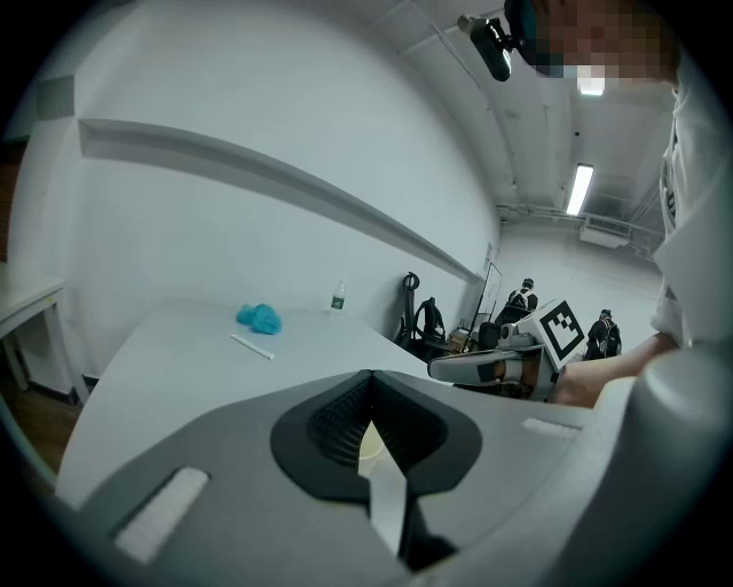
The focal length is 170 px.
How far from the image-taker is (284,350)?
52.1cm

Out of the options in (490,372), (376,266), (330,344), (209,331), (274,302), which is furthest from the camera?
(376,266)

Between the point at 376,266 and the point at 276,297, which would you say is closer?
the point at 276,297

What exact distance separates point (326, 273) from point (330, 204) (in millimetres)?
454

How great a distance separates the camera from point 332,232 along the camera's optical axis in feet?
3.601

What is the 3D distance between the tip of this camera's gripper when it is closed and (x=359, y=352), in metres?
0.578

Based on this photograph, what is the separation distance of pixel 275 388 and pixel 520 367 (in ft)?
1.529

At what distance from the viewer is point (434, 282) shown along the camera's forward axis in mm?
2106

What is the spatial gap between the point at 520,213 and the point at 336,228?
390.4 cm

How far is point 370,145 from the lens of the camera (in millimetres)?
938

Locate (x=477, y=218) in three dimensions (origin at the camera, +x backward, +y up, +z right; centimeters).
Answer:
(-227.5, 111.1, 164.9)

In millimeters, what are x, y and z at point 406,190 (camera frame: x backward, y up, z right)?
(-1239, 792, 294)

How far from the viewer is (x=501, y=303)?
337.4cm

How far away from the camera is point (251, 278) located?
33.38 inches

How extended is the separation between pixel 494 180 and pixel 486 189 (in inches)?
8.24

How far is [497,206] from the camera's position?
287.6 cm

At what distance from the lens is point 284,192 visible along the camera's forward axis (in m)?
0.838

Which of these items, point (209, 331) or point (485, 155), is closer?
point (209, 331)

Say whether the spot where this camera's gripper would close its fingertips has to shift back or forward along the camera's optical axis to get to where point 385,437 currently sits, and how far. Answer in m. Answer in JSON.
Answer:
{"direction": "back", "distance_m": 0.028}

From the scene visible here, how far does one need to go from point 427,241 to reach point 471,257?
51.53 inches

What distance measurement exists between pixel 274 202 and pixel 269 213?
0.226ft

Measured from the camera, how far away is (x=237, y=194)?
2.266ft

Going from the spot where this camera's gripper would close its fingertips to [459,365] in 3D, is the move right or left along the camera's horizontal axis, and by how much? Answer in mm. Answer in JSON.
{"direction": "right", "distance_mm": 94}

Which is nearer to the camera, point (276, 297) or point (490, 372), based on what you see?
point (490, 372)

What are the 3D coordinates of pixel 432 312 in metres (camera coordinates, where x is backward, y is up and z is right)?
(-1.436, -0.183, 0.549)

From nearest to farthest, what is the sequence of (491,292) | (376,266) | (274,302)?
(274,302), (376,266), (491,292)

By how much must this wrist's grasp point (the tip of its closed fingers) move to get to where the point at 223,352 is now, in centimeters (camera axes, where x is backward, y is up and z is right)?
(-28.1, -12.1, -41.8)
